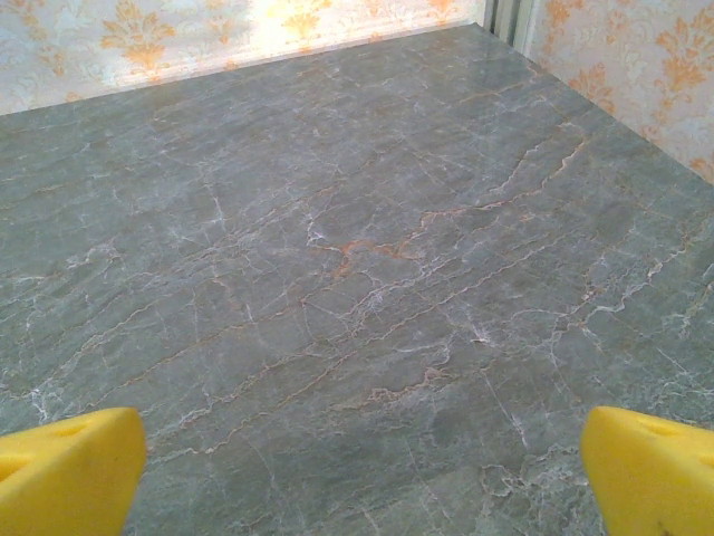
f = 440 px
Depth estimate for point (460, 300), please. I need it in mm. Roughly is fine. Tell me briefly.

The depth is 201 millimetres.

distance from camera to point (436, 161)? I need it in mm. Roughly is fine. Tell me briefly.

Approximately 278 millimetres.

distance camera point (494, 230)
I need it in mm. Roughly is fine. Tell me briefly.

I'd say 231 millimetres.

Let me know whether point (56, 359) is farther from the camera than 400 millimetres.

no

